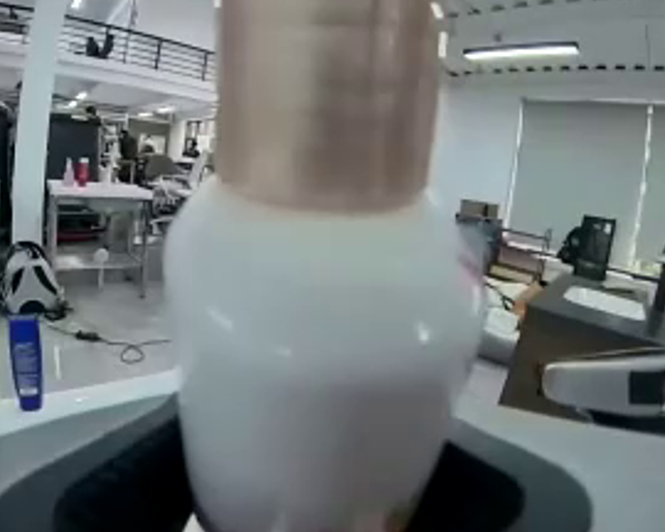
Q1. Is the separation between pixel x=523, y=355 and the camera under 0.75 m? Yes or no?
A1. No

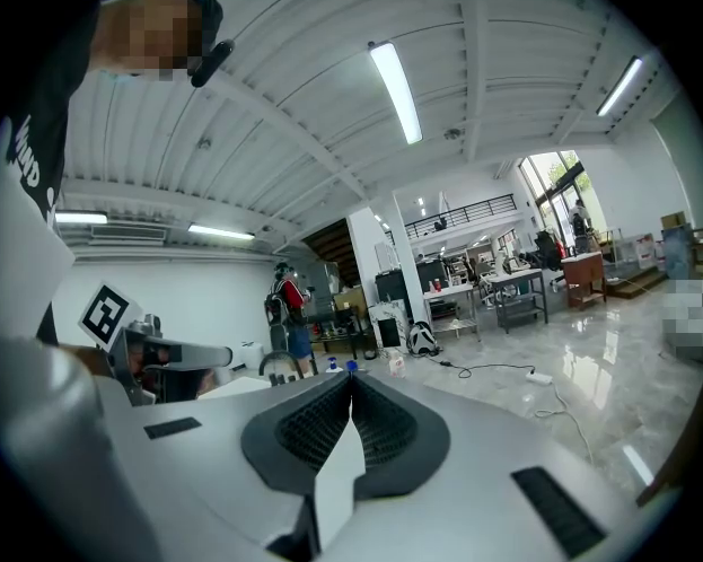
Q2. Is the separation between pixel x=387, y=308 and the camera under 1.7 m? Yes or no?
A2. No

